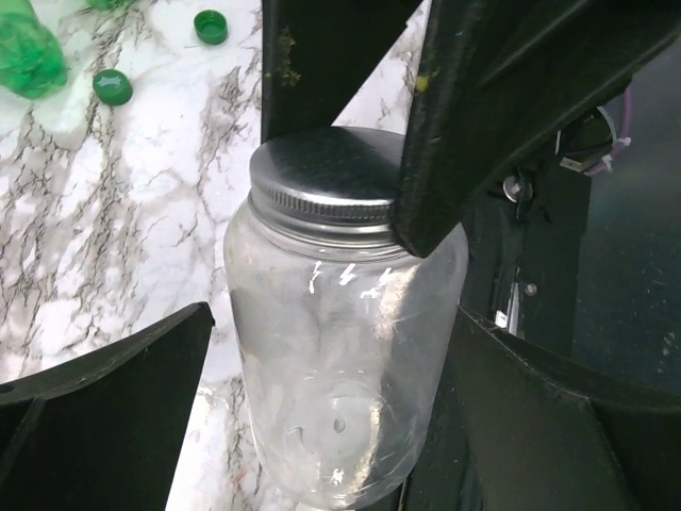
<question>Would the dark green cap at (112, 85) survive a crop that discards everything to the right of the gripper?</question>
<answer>yes</answer>
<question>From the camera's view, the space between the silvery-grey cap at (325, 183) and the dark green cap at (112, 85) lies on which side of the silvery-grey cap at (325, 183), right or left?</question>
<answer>left</answer>
